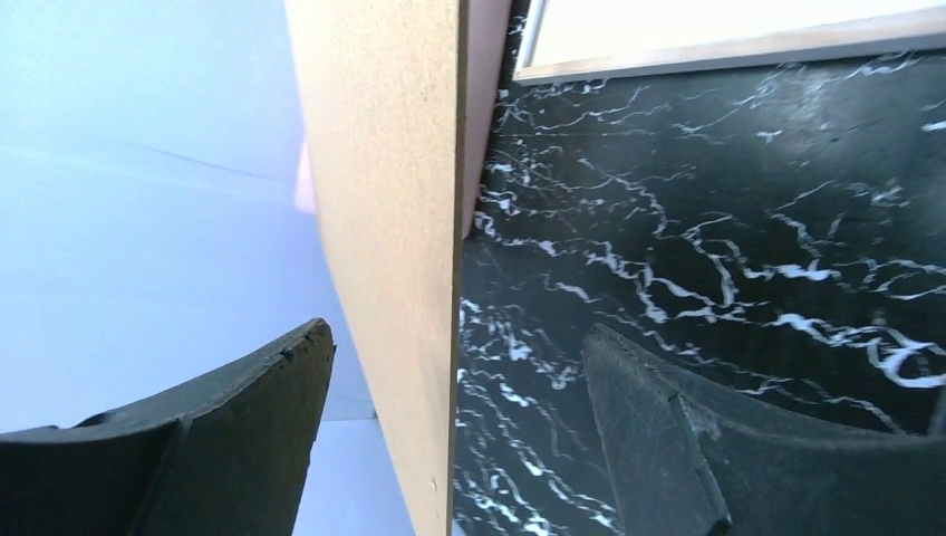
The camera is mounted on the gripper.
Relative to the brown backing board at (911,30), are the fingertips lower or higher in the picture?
lower

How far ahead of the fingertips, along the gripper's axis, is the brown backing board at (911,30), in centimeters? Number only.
19.7

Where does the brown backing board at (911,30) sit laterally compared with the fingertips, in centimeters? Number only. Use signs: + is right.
25.6

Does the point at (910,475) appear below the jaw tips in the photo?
yes

